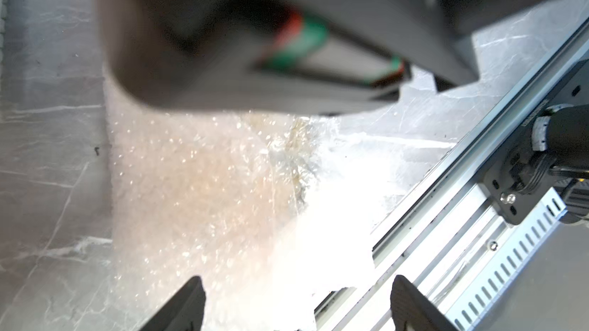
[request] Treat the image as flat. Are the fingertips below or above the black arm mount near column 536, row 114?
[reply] below
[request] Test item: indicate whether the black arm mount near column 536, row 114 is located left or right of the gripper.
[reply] right
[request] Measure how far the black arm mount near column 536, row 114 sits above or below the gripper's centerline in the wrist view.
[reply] up: 0.4 centimeters
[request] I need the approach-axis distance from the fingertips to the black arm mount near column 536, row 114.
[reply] 19.1 centimeters
